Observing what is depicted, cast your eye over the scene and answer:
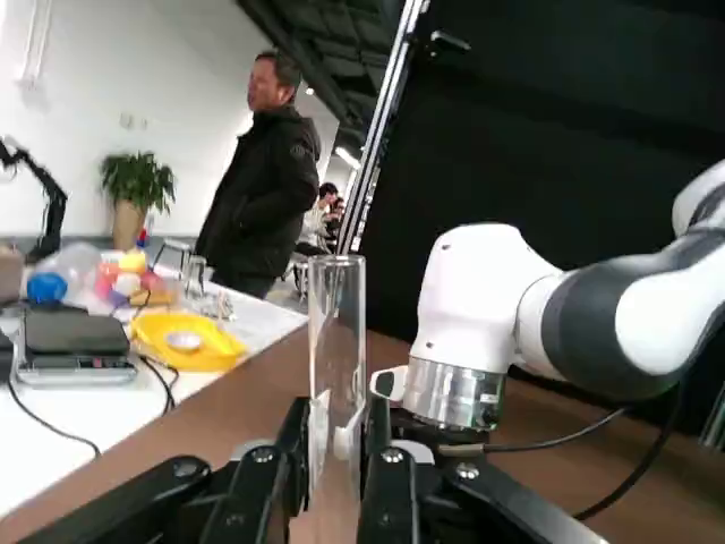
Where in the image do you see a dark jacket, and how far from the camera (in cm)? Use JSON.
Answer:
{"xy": [266, 193], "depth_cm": 150.1}

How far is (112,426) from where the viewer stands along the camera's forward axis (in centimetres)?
54.4

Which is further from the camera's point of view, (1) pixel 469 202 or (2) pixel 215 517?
(1) pixel 469 202

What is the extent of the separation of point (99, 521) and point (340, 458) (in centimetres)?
8.1

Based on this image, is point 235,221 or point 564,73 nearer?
point 564,73

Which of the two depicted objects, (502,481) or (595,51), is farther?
(595,51)

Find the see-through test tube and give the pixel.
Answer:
[337,341]

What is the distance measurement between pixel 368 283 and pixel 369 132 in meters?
0.452

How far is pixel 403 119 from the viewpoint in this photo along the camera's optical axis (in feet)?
4.252

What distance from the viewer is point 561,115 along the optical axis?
1.221m

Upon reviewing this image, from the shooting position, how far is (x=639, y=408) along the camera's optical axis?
1242 mm

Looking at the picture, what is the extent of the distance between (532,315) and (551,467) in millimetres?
578

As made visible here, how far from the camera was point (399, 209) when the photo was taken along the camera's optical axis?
4.341ft

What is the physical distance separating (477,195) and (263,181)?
713mm

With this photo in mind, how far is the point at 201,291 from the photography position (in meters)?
1.050

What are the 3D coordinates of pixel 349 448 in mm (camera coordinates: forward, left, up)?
(153, 5, -59)

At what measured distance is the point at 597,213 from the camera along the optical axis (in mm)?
1218

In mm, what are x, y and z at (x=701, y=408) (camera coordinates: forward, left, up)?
(1210, -936, -362)

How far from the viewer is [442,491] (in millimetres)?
103
